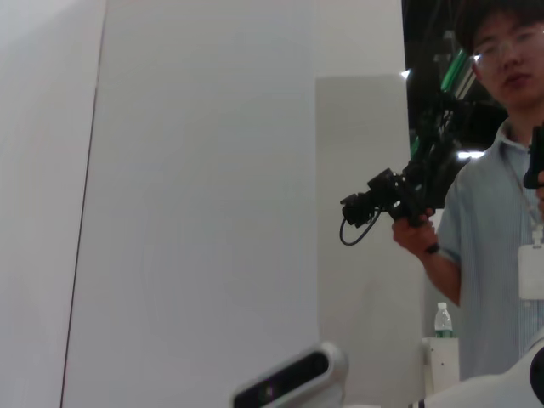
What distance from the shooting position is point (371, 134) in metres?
1.891

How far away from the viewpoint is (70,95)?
78.9cm

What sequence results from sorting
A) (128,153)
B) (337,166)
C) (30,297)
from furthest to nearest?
(337,166)
(128,153)
(30,297)

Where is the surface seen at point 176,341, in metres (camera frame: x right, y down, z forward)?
(-0.136, 0.204, 0.785)

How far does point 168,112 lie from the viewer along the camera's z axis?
0.878 metres

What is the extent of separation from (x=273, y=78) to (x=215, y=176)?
0.680 feet

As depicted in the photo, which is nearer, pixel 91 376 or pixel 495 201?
pixel 91 376

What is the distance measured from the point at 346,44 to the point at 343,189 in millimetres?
573

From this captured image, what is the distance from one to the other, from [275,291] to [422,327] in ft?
3.610

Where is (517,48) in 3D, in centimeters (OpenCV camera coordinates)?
(45.0, -28.5, 93.8)

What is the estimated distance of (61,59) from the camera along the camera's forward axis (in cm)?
76.7

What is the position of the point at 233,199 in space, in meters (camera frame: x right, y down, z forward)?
(-0.054, -0.012, 0.851)

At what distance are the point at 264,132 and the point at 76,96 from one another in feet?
1.000

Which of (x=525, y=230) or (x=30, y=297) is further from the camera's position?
(x=525, y=230)

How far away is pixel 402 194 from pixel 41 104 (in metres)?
0.667

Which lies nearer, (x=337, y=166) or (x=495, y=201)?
(x=495, y=201)

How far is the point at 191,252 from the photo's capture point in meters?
0.823

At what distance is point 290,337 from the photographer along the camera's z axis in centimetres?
79.7

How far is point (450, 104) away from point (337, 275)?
28.27 inches

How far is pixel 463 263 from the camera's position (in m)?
1.068

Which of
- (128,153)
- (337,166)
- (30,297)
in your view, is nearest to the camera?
(30,297)

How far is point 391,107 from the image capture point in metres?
1.917

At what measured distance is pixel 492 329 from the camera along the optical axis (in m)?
0.982
